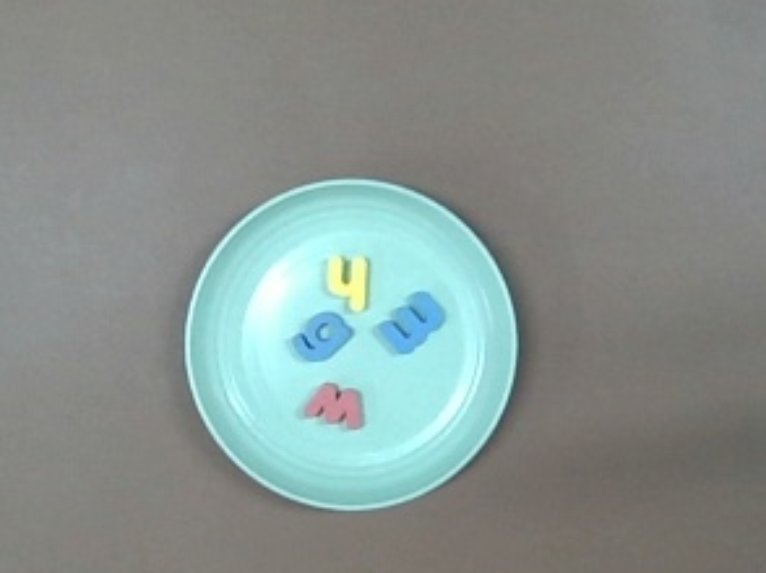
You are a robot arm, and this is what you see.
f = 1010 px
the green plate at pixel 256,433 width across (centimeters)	20.1
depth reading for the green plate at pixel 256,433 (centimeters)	63.0
